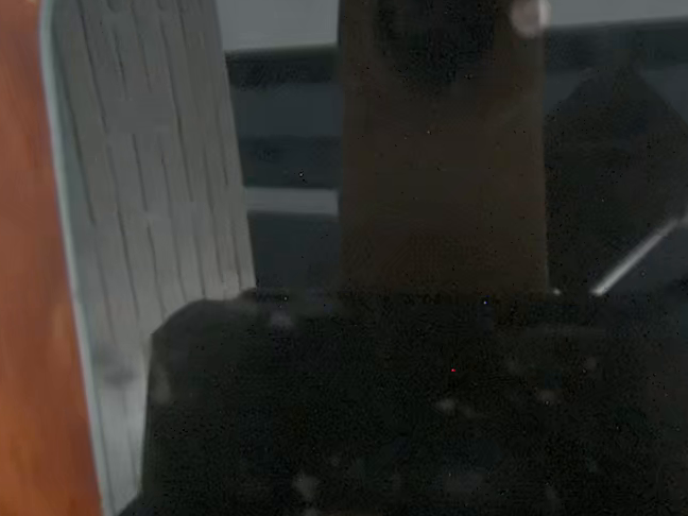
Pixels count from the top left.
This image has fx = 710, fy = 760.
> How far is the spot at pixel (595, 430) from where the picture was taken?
It's about 0.072 m away.
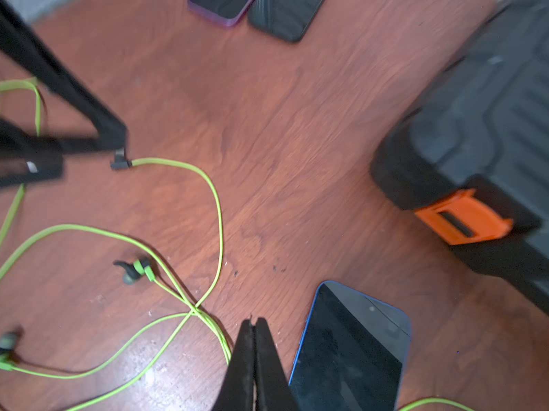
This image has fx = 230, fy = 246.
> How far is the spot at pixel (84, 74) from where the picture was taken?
It's about 0.233 m away.
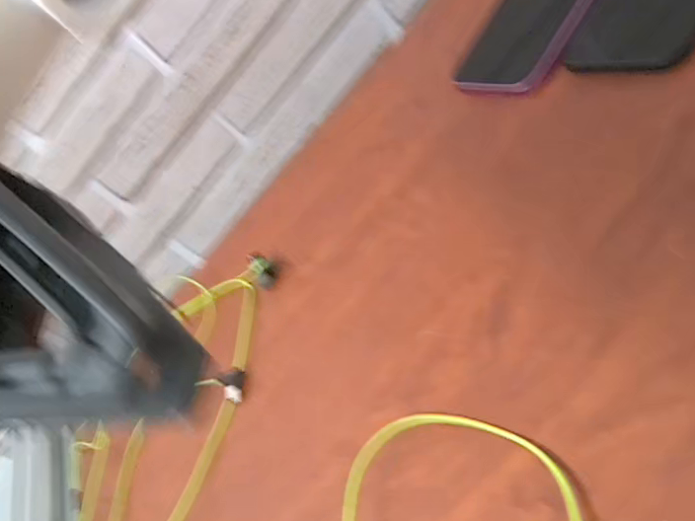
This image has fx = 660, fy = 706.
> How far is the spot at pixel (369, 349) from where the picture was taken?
It's about 0.381 m away.
